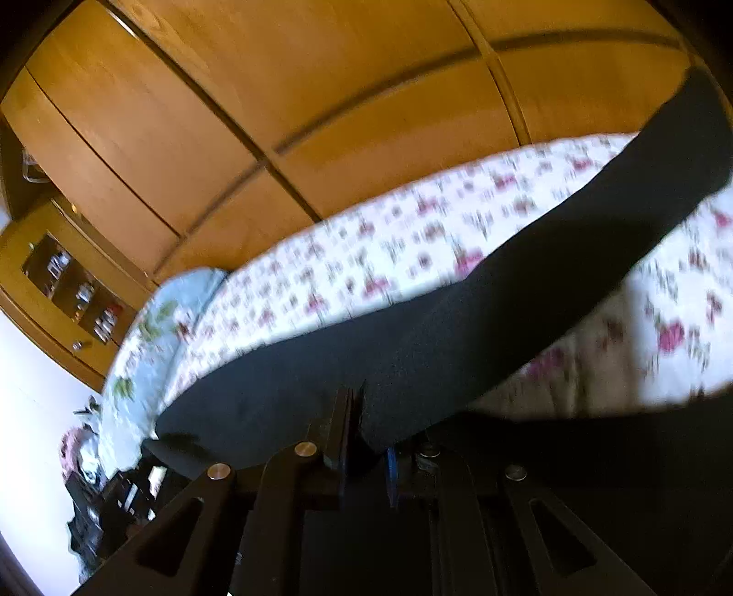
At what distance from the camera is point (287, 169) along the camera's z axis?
1.384 feet

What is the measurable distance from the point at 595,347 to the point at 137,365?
2.589 feet

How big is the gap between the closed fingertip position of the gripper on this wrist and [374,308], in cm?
14.8

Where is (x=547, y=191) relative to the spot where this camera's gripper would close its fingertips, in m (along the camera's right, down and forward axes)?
(0.181, -0.163, 0.087)

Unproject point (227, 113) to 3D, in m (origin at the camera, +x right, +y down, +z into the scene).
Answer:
(-0.230, -0.341, 0.333)

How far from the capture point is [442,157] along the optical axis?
0.351 m

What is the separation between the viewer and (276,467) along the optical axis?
68 millimetres

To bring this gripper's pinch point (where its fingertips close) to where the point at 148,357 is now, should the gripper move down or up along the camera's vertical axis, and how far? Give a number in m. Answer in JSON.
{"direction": "down", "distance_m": 0.055}

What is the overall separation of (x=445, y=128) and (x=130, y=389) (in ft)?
2.633

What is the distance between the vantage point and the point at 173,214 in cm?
54.7

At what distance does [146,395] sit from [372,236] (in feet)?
1.947

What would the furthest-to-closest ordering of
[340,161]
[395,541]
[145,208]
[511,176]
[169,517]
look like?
[145,208], [340,161], [511,176], [395,541], [169,517]

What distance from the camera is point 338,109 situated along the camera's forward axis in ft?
1.048

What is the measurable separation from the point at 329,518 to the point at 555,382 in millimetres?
157

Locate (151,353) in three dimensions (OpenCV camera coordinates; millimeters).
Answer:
(-506, 81, 524)

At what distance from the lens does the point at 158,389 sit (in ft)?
1.642

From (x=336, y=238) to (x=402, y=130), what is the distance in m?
0.188

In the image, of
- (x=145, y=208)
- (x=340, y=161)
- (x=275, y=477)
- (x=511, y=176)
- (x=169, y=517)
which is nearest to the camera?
(x=169, y=517)

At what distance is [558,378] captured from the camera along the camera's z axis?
0.455 feet

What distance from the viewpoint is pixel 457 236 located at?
25.7 cm

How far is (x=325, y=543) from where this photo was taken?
126mm

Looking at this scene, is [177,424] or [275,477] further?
[177,424]

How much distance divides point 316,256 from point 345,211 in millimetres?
132

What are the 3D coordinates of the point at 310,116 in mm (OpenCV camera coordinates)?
(-82, -301, 334)

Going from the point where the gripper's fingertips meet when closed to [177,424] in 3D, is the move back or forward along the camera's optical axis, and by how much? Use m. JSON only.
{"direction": "forward", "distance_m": 0.142}

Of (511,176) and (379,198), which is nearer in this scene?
(511,176)

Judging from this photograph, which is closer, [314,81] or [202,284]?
[314,81]
